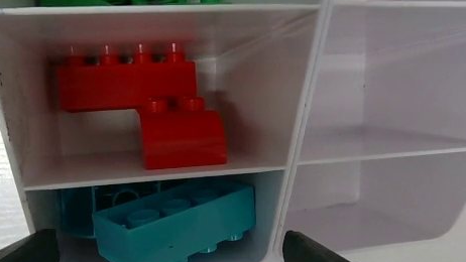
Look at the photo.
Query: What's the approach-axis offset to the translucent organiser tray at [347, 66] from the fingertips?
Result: Approx. 0.127 metres.
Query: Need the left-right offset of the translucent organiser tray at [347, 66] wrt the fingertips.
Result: Probably 0.102 metres to the right.
